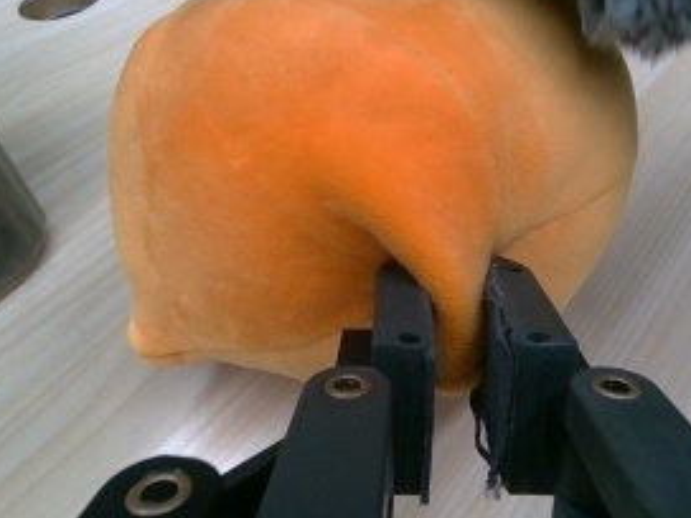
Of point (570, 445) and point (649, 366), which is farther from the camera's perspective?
point (649, 366)

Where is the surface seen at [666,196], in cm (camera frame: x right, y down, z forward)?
(12.4, -2.4, 20.2)

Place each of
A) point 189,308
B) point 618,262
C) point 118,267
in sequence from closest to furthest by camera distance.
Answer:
point 189,308, point 618,262, point 118,267

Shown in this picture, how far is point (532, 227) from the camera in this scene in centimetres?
9.9

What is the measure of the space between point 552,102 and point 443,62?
2.3 cm

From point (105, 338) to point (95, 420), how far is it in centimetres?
2.9

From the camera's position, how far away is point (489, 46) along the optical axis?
0.302 ft

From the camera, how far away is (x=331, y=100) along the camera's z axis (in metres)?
0.085

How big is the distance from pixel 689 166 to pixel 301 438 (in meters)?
0.216

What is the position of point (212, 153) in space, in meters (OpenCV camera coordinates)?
(-0.021, -0.017, 0.093)

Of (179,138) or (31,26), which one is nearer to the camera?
(179,138)

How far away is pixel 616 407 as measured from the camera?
5.9cm

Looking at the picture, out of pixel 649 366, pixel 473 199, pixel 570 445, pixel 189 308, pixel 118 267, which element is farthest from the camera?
pixel 118 267

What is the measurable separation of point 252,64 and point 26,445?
0.143m

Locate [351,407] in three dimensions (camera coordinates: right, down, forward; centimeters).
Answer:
(0.1, 1.8, 6.7)

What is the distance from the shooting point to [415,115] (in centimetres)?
8.4

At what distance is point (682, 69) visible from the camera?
0.826 feet

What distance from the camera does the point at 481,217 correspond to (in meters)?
0.085

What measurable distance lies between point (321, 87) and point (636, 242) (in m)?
0.152

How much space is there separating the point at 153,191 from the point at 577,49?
0.085 m

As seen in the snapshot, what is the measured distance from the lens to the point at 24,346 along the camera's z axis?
7.66 inches

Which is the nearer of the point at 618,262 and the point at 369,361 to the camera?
the point at 369,361

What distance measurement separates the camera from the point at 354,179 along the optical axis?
3.28 inches
